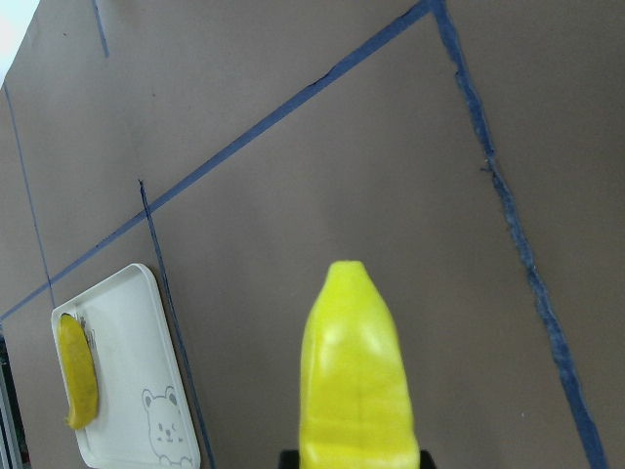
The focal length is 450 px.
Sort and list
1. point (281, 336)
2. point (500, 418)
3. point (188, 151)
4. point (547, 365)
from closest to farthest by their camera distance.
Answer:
point (547, 365), point (500, 418), point (281, 336), point (188, 151)

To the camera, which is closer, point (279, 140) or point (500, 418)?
point (500, 418)

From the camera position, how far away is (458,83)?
0.274 metres

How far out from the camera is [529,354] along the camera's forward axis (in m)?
0.264

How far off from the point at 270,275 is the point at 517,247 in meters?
0.216

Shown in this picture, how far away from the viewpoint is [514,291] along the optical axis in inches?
10.47

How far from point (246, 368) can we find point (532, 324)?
0.279 meters

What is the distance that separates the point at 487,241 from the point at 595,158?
0.072m

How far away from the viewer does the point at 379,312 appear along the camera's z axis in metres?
0.139

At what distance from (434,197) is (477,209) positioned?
29 mm

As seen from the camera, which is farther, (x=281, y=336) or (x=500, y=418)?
(x=281, y=336)

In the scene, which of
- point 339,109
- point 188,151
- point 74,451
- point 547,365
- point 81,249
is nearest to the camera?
point 547,365

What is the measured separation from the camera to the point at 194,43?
1.459 feet

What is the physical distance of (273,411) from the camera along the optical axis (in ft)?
1.395

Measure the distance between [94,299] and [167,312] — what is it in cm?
20.8

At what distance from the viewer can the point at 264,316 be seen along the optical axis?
16.56 inches

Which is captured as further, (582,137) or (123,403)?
(123,403)

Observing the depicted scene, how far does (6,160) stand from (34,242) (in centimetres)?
20.3

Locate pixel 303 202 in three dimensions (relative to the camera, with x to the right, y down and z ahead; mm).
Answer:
(-9, -25, 371)

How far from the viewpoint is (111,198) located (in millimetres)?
604

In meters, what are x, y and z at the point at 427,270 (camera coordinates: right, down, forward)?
(0.076, 0.025, 0.302)

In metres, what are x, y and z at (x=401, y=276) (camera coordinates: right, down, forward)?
(0.062, 0.030, 0.316)

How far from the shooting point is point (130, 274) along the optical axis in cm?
58.3
